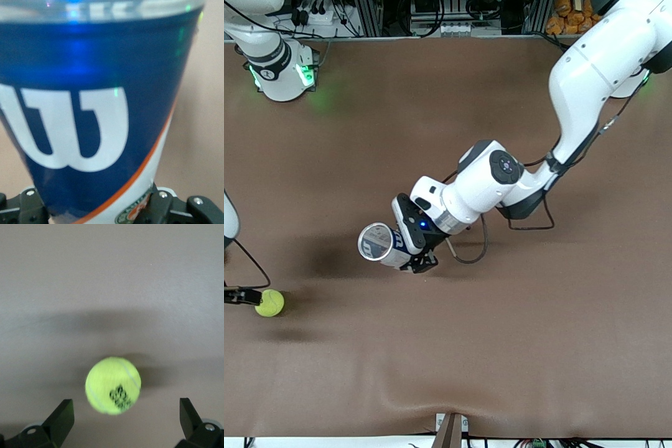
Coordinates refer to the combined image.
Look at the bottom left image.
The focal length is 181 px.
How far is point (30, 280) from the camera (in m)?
0.253
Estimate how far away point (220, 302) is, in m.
0.245
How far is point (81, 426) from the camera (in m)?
0.280
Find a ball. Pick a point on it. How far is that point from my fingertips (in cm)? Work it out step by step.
Where the fingertips would meet: pixel (126, 402), depth ≈ 16.4 cm
Ball: pixel (113, 385), depth ≈ 21.0 cm
Forward = object depth − fingertip depth = 21.0 − 16.4 = 4.6 cm
Right of the fingertips ≈ -1.9 cm
Down from the fingertips ≈ -0.3 cm
Total distance = √(forward² + right² + down²) = √(4.6² + (-1.9)² + (-0.3)²) = 5.0 cm
